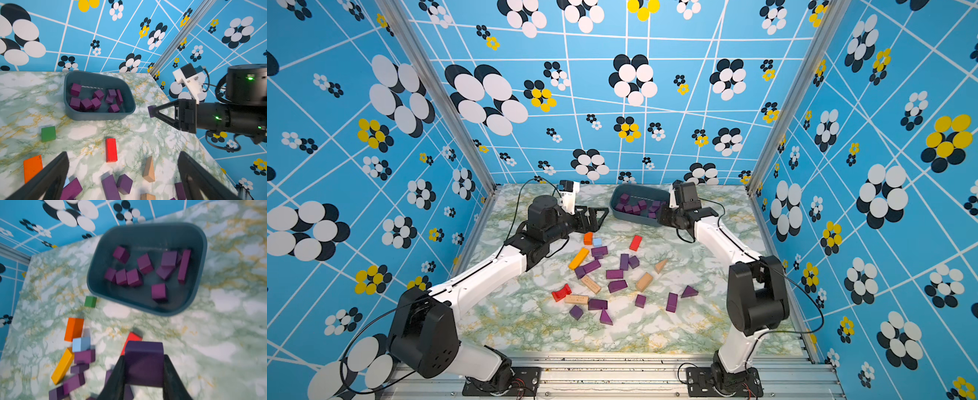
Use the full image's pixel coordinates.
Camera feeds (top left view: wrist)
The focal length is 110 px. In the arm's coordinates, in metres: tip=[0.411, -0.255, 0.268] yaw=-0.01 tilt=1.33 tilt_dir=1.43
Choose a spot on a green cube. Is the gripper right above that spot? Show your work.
Green cube: at (48, 134)
Going straight down, the gripper lands at: (70, 196)
Error right in the picture ≈ -0.090 m
Error up in the picture ≈ 0.109 m
Picture right, in the arm's axes = (cos(yaw), sin(yaw)) = (cos(-0.01), sin(-0.01)) = (1.000, -0.010)
Picture up, in the arm's axes = (-sin(yaw), cos(yaw)) = (0.010, 1.000)
Move = error right × picture right + error up × picture up = -0.090 × (1.000, -0.010) + 0.109 × (0.010, 1.000) = (-0.089, 0.110) m
Goal = tip + move = (0.411, -0.255) + (-0.089, 0.110) = (0.322, -0.145) m
Distance to move = √((-0.089)² + 0.110²) = 0.141 m
Lined up (within 0.02 m)? 0.141 ≥ 0.02, so no
